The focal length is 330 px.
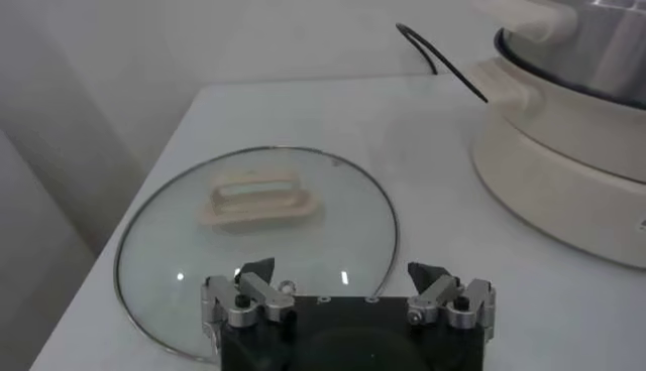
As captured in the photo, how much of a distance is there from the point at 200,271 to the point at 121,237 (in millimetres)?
102

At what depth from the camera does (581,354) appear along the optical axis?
9.76 inches

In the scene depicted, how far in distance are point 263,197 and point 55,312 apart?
0.56 metres

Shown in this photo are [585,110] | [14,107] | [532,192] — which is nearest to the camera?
[585,110]

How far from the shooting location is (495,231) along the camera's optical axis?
341mm

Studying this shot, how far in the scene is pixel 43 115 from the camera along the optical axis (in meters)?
0.65

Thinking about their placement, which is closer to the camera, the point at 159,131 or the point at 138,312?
the point at 138,312

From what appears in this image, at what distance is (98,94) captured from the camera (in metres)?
0.63

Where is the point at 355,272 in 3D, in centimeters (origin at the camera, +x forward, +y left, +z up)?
(30.4, -2.8, -7.8)

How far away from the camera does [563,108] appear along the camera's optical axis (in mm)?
268

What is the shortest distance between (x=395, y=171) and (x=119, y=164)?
62.9 centimetres

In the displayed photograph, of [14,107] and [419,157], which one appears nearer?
[419,157]

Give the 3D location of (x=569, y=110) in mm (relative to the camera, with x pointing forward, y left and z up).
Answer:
(264, -197, 62)

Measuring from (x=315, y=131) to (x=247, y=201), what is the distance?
20.8 centimetres

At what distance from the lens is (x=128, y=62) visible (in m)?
0.60

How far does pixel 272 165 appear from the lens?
16.80 inches

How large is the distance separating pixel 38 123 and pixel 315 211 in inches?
25.87

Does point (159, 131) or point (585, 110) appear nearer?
point (585, 110)

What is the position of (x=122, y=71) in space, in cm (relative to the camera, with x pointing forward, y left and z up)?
(60.7, 37.3, 21.4)

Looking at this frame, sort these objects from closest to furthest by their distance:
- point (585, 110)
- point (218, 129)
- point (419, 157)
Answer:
point (585, 110), point (419, 157), point (218, 129)

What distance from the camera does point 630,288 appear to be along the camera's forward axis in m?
0.29

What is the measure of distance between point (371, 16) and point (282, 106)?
22.2cm

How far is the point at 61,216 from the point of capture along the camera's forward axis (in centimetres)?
63.5
